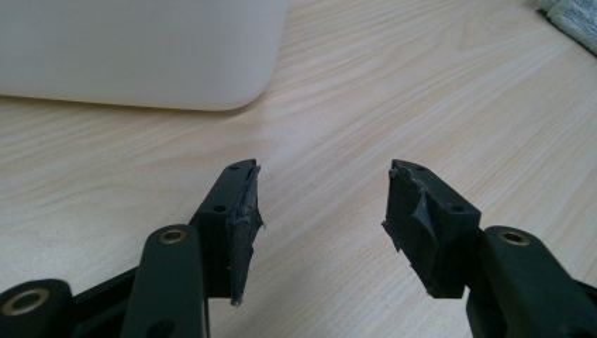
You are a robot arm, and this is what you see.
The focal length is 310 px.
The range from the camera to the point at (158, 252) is 0.063 m.
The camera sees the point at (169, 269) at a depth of 0.059 m.
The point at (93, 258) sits 0.125 m from the camera.
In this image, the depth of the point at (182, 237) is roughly 0.069 m.
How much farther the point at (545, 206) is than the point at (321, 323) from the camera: 0.061 m.
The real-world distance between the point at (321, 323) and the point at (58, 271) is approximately 0.108 m.
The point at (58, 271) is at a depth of 0.120 m.
